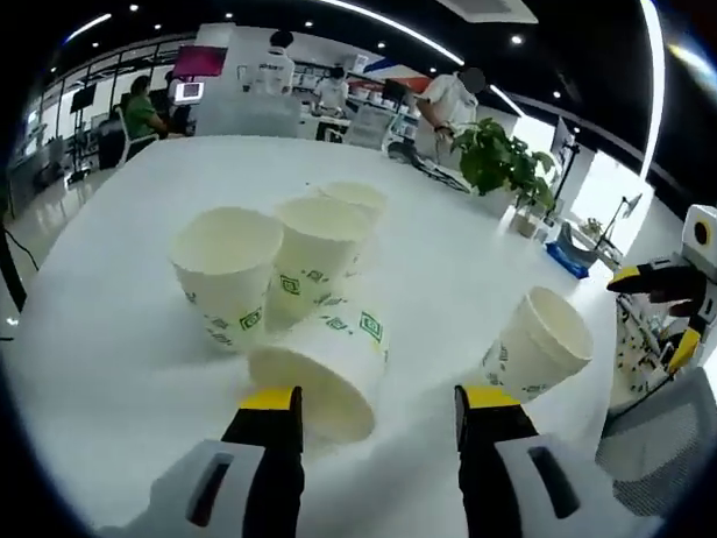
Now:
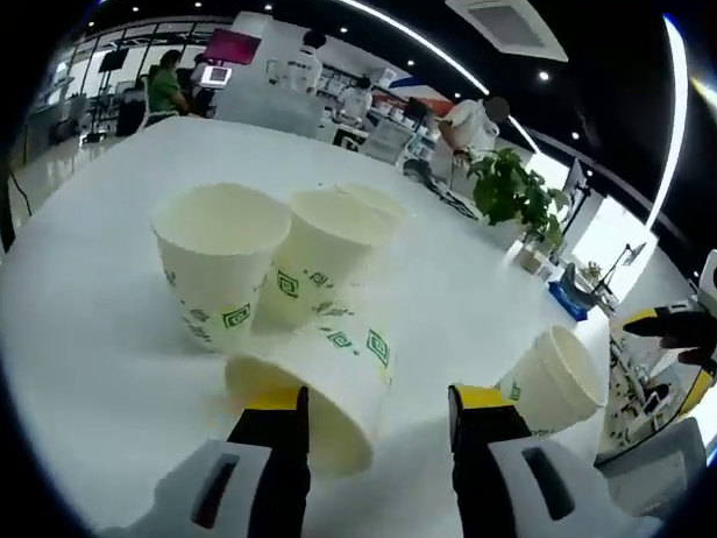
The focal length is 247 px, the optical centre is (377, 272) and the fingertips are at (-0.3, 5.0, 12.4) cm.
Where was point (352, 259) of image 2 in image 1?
[340, 254]
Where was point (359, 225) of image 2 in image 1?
[341, 223]
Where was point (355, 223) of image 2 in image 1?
[338, 222]
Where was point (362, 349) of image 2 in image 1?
[355, 329]
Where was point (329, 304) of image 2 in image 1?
[328, 295]
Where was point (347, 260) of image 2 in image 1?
[336, 256]
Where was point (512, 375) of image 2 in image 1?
[499, 341]
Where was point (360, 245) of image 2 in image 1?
[344, 242]
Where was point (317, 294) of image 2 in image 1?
[316, 288]
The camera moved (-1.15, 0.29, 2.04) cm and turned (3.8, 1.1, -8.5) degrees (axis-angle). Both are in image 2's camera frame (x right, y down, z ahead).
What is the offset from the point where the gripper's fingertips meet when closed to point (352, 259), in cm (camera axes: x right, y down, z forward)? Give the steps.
Match in image 1: (340, 254)
Lens distortion: small
With the camera's turn undone = (340, 254) rotated by (-3.8, -1.1, 8.5) degrees = (337, 265)
Disparity in x = 337 - 352 = -15 px
Pixels from centre = 337 - 377 = -40 px
Depth = (focal length * move right - pixels from centre * move ahead) / disparity = (247 * (-1.15) - (-40) * 2.04) / (-15) = (-284.05 - (-81.6)) / (-15) = -202.45 / (-15) = 13.5 cm
Right of the camera = (x - centre x) * depth / focal length = (352 - 377) * 13.5 / 247 = -1.4 cm
Down from the camera = (y - centre y) * depth / focal length = (259 - 272) * 13.5 / 247 = -0.7 cm
From the fingertips = (right, down, depth) - fingertips = (-1.4, -0.7, 13.5) - (-0.3, 5.0, 12.4) = (-1.1, -5.7, 1.1) cm
Would closing now pinch that exact spot? no
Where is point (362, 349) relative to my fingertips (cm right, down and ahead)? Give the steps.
Match in image 1: (355, 329)
Lens distortion: small
With the camera's turn undone = (355, 329) rotated by (-3.8, -1.1, 8.5) degrees = (340, 342)
Disparity in x = 340 - 362 = -22 px
Pixels from centre = 340 - 377 = -37 px
Depth = (focal length * move right - pixels from centre * move ahead) / disparity = (247 * (-1.15) - (-37) * 2.04) / (-22) = (-284.05 - (-75.48)) / (-22) = -208.57 / (-22) = 9.5 cm
Right of the camera ≈ -0.6 cm
Down from the camera ≈ 3.1 cm
From the fingertips = (right, down, depth) - fingertips = (-0.6, 3.1, 9.5) - (-0.3, 5.0, 12.4) = (-0.3, -1.9, -2.9) cm
Would closing now pinch that exact spot? no
